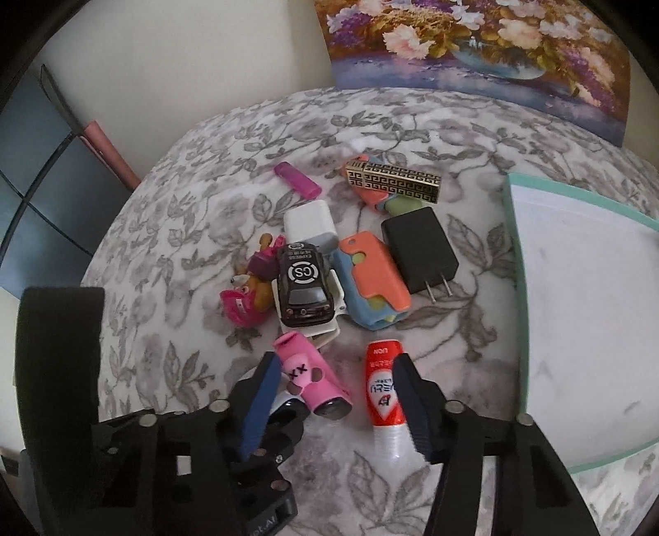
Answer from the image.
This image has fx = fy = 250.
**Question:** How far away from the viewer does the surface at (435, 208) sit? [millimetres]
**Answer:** roughly 205mm

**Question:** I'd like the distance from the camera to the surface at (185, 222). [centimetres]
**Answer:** roughly 30.6cm

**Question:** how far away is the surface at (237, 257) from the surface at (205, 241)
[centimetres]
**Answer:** roughly 6.8cm

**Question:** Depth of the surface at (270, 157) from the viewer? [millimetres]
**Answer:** roughly 316mm

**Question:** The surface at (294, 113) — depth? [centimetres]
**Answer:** roughly 37.9cm

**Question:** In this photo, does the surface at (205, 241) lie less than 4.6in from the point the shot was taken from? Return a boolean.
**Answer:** false

